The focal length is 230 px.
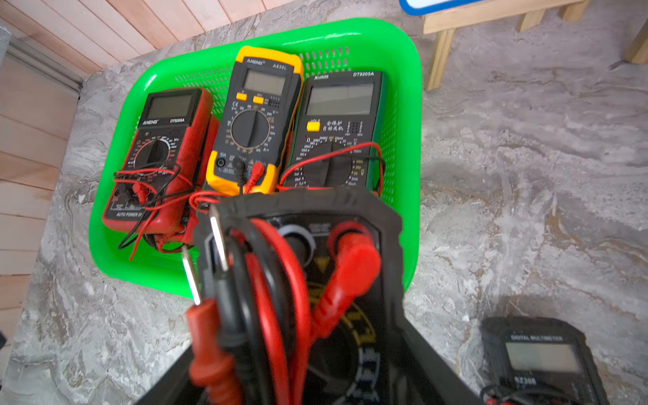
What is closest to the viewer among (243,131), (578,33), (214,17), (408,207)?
(408,207)

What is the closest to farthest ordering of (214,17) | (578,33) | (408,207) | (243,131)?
1. (408,207)
2. (243,131)
3. (578,33)
4. (214,17)

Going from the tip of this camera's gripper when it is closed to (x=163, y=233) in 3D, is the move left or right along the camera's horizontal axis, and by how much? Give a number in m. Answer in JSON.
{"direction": "left", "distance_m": 0.164}

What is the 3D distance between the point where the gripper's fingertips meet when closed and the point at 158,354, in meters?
0.36

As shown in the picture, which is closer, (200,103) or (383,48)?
(383,48)

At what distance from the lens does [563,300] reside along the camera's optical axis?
0.21 m

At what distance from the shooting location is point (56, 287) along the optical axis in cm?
43.0

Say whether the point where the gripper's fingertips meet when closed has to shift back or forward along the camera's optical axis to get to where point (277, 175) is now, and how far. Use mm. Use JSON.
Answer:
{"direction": "forward", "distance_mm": 122}

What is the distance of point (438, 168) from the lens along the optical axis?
263 mm

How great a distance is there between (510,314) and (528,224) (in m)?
0.08

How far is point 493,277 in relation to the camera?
0.741 feet

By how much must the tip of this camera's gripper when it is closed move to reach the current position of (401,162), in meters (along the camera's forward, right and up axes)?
(0.090, 0.074, 0.079)

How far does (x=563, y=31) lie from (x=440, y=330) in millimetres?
335

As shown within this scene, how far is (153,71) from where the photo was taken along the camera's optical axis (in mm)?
318

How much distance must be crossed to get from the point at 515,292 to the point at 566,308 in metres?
0.04

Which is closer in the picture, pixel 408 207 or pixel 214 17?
pixel 408 207

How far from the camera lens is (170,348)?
1.062 feet

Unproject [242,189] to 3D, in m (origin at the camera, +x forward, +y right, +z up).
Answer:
(0.202, -0.061, 0.008)

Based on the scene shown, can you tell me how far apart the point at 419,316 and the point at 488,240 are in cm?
10.3

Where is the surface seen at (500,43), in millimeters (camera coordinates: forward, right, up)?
(271, 228, 175)

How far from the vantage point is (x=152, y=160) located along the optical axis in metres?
0.27

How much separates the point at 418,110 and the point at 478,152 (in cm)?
12.1

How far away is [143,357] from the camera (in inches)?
13.17

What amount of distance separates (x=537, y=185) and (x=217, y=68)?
0.38 m

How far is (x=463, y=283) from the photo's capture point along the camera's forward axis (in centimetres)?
23.3

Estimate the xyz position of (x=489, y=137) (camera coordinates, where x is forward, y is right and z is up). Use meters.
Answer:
(0.253, 0.201, 0.065)

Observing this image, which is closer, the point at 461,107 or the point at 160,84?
the point at 461,107
